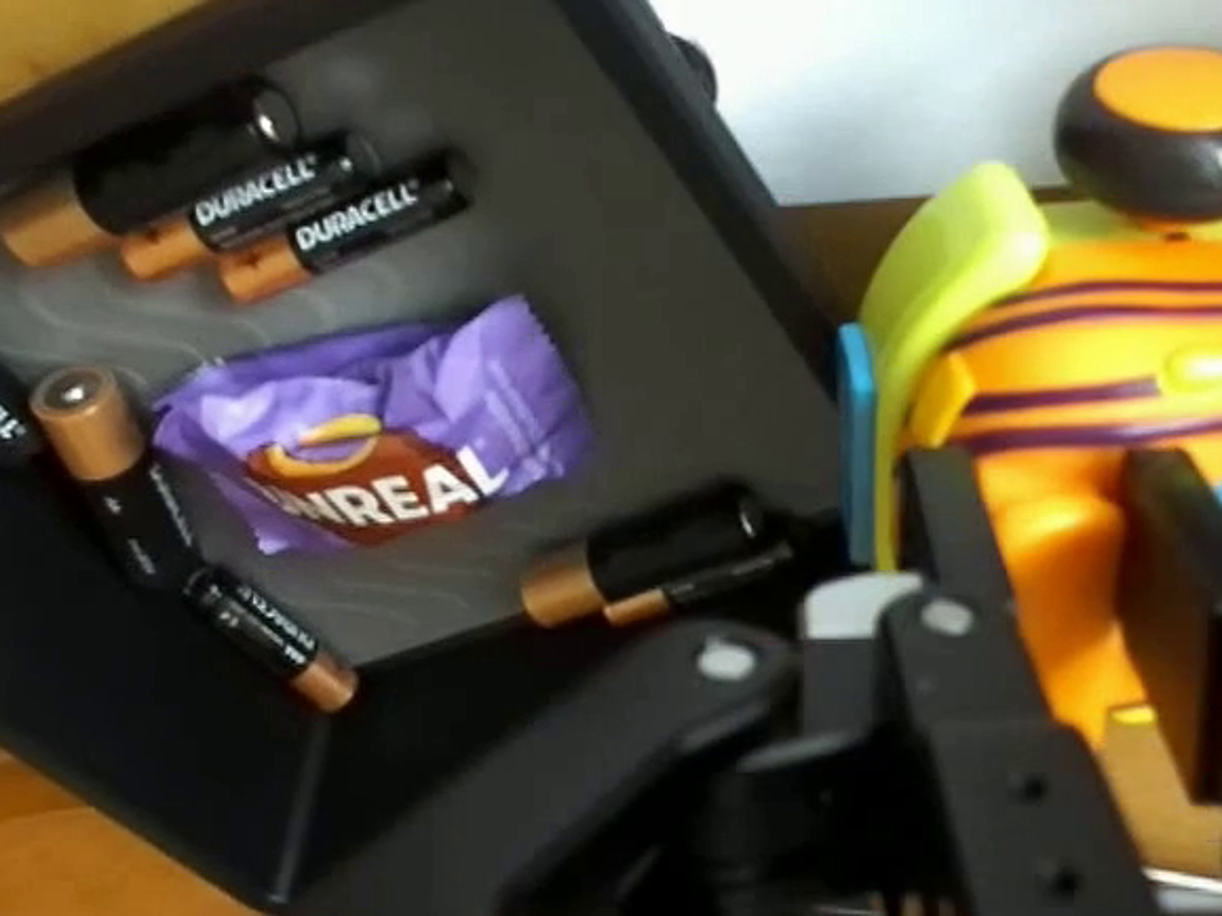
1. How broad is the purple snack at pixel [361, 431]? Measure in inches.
1.5
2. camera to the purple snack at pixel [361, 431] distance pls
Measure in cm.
25.8
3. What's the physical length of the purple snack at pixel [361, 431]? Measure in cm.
6.5
